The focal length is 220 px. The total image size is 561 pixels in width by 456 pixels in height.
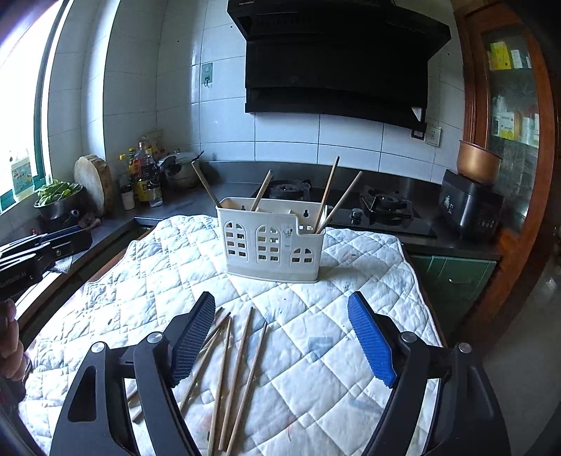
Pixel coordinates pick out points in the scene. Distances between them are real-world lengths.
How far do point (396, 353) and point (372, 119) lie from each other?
1.049m

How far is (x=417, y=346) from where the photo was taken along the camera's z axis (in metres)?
0.064

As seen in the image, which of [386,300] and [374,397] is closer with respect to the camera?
[374,397]

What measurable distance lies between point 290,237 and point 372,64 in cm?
93.5

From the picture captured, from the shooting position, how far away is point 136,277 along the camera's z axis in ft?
1.318

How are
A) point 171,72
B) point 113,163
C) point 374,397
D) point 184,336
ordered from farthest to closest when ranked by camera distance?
1. point 171,72
2. point 113,163
3. point 374,397
4. point 184,336

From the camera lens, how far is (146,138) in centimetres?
97.0

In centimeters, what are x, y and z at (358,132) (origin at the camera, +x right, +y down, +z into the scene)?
(39.4, -53.3, 93.2)

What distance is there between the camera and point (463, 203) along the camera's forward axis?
60.6 cm

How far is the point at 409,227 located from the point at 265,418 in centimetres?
75.8

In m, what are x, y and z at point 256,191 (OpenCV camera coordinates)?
(-0.107, -0.219, 0.974)

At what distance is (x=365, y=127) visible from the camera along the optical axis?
0.912m

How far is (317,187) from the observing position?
1078 millimetres

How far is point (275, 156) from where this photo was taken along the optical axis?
107.5 cm

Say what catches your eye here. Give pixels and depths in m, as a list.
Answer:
- holder (271, 241): 0.378 m
- quilt (315, 350): 0.282 m

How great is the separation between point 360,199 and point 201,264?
77.0cm

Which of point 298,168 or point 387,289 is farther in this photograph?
point 298,168

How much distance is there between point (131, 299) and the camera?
343 mm
